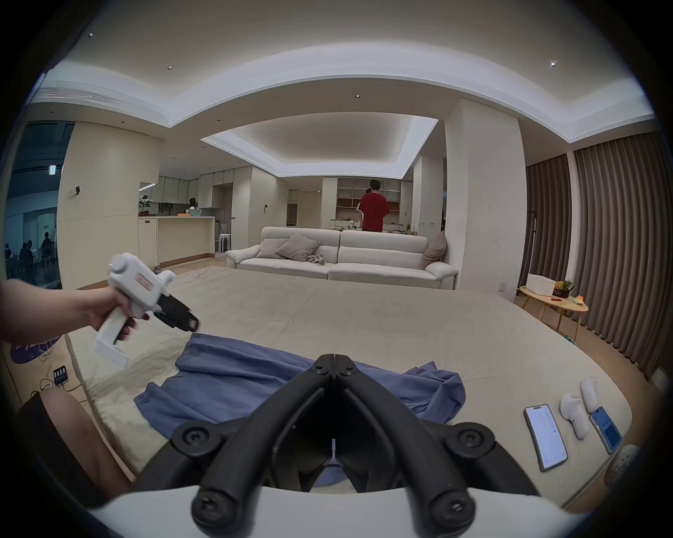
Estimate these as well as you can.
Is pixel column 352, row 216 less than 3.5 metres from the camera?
No
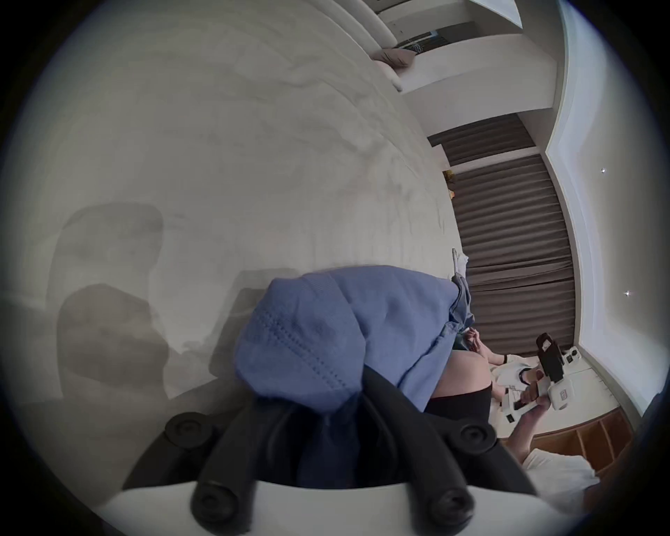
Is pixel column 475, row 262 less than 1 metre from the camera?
No
